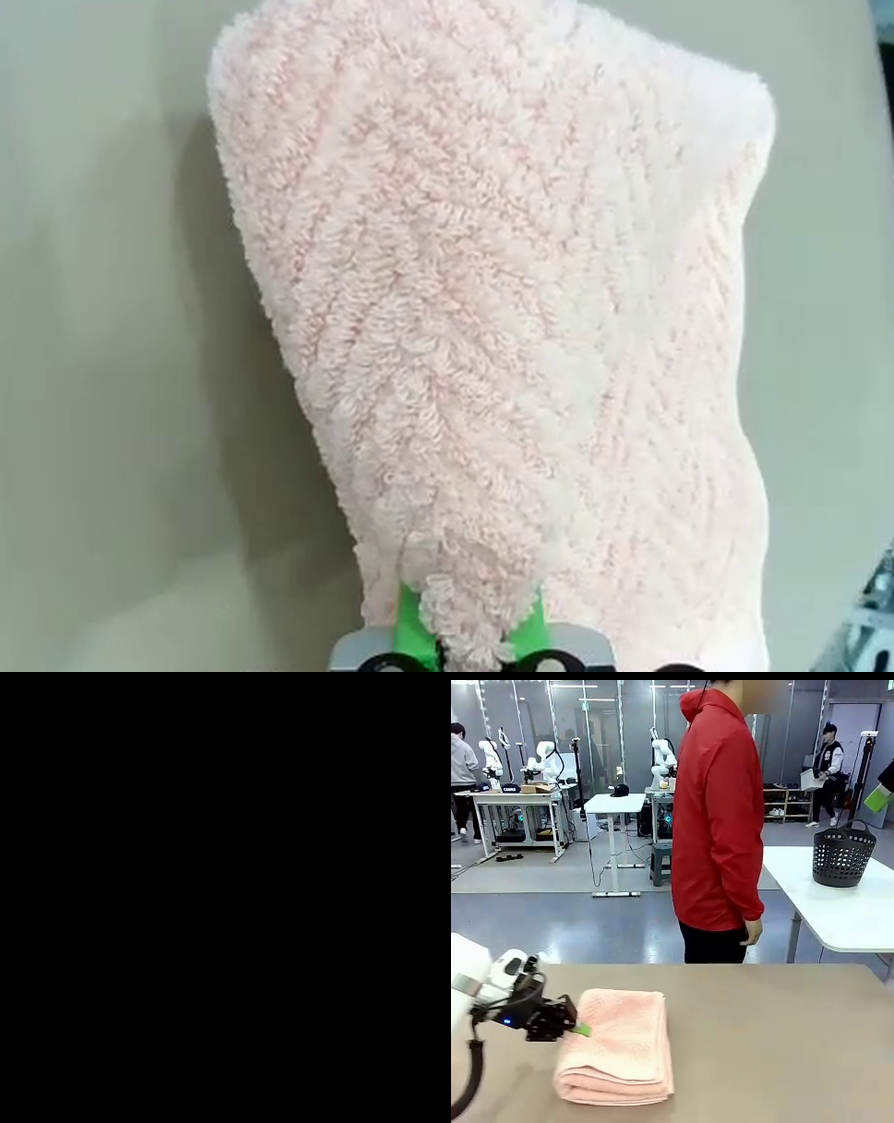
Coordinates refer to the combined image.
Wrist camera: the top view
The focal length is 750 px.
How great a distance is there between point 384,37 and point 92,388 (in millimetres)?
94

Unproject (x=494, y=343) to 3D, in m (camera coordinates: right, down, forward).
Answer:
(0.008, 0.001, 0.122)

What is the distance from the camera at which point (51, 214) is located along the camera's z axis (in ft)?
0.467

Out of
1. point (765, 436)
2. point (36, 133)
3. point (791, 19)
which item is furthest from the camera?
point (791, 19)

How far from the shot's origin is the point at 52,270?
0.470ft

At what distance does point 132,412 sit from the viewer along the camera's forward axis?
15.6cm

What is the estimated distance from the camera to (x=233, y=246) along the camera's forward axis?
0.173 metres

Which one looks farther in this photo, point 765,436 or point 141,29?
point 765,436

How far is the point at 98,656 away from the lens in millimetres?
146

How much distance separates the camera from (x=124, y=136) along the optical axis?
153 millimetres

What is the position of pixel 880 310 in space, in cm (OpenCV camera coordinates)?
(39.1, -2.8, 60.5)

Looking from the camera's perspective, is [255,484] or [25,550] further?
[255,484]

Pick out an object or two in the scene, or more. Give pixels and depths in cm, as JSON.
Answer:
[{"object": "towel", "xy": [518, 372], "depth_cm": 12.4}]

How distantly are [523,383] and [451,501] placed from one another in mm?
23

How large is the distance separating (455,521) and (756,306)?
31.5 cm

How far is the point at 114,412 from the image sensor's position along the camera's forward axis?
0.153 metres

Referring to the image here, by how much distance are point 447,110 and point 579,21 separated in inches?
1.50

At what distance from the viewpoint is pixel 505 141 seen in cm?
12.3
